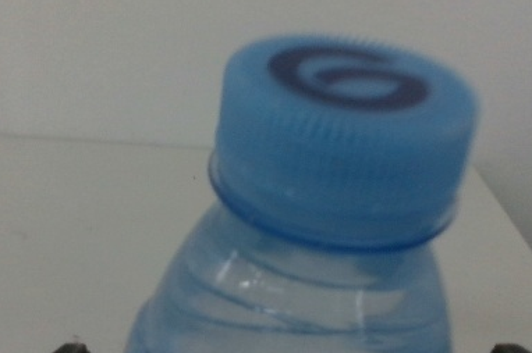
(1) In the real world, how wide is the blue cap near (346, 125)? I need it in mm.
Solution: 160
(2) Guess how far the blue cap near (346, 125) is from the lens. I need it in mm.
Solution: 368
